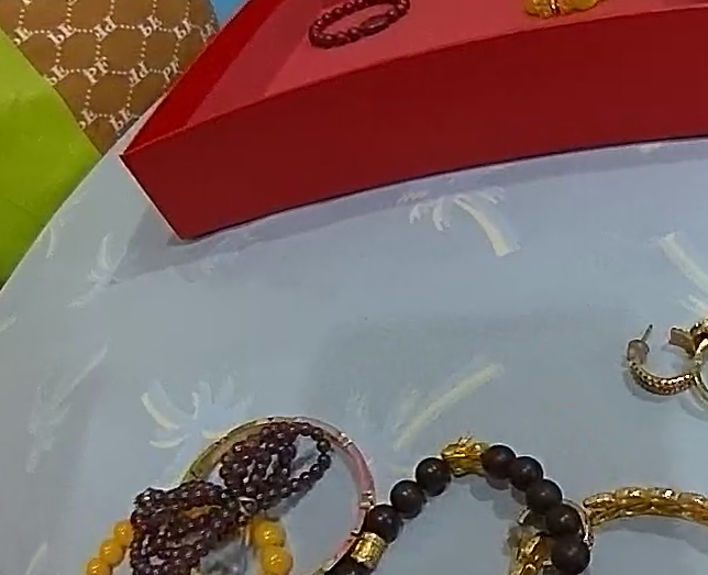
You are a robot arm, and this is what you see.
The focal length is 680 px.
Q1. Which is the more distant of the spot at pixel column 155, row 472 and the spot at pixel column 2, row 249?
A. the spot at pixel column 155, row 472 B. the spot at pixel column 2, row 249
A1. B

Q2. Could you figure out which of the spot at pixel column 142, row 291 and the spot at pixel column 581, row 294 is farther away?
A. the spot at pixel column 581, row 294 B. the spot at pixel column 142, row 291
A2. B

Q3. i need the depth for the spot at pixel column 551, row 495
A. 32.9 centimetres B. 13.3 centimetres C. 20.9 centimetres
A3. B

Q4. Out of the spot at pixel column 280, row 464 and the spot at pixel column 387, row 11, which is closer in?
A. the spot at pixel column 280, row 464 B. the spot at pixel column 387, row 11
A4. A

